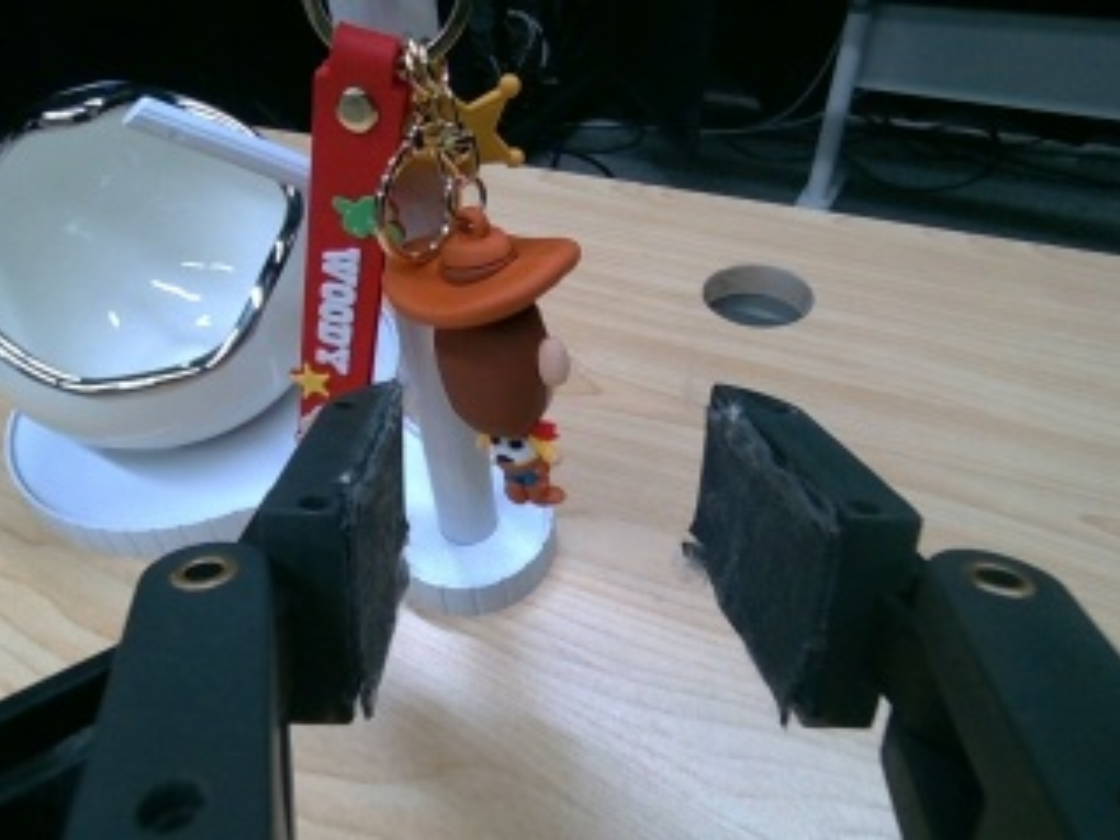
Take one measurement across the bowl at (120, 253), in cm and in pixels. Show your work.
True span ≈ 12.6 cm
Edge pixels: (120, 85), (120, 446)
Span in the image = 446 - 85 = 361 px
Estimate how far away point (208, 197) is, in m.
0.311
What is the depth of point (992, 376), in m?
0.305
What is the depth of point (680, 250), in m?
0.389
